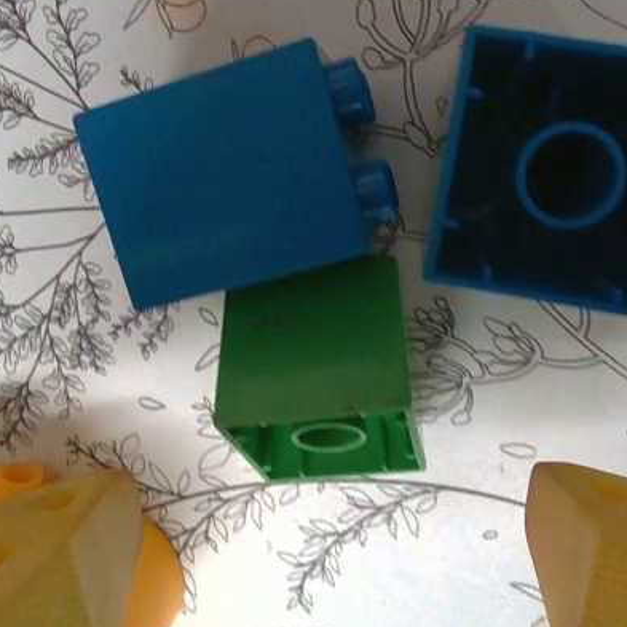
If we want the upturned blue brick at [578, 176] and the orange brick at [165, 589] less likely to touch, which way should the upturned blue brick at [578, 176] be nudged sideways in the picture, right or left? -> Right.
Which side of the orange brick at [165, 589], right or left in the camera view, faces away from the green brick at [319, 380]? -> Left.
If the robot must leave behind whichever item appears nearer the bottom of the photo, which of the green brick at [319, 380] or the orange brick at [165, 589] does it take? -> The green brick.
To keep a napkin apart from the upturned blue brick at [578, 176], which side of the photo, right or left, should it be placed on? -> Left.
A rangefinder aimed at the orange brick at [165, 589] accidentally measured the upturned blue brick at [578, 176] instead. Is the resulting reading for the orange brick at [165, 589] too high or too low? -> Too low.
If the photo is rotated 90 degrees clockwise, which ends up farther left: the green brick at [319, 380] or the orange brick at [165, 589]? -> The orange brick.
